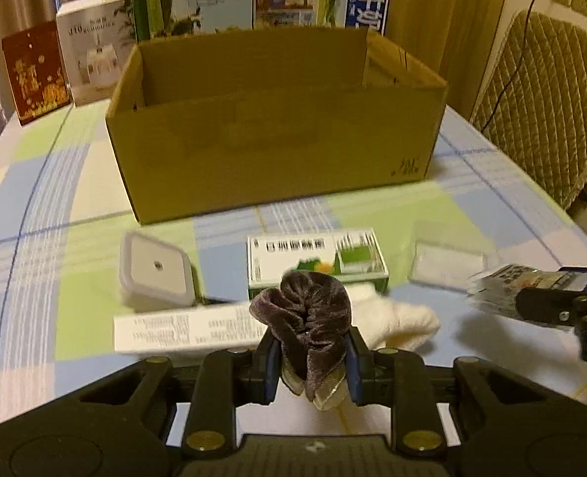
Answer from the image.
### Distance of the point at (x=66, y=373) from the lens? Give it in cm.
About 24.8 centimeters.

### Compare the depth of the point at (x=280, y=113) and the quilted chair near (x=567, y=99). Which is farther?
The quilted chair near (x=567, y=99).

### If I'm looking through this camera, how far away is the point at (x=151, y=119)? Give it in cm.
About 28.4 centimeters.

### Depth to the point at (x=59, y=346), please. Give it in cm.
About 26.4 centimeters.

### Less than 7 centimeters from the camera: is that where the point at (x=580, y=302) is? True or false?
False.

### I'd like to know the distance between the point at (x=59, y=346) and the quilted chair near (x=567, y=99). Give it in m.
About 1.041 meters.

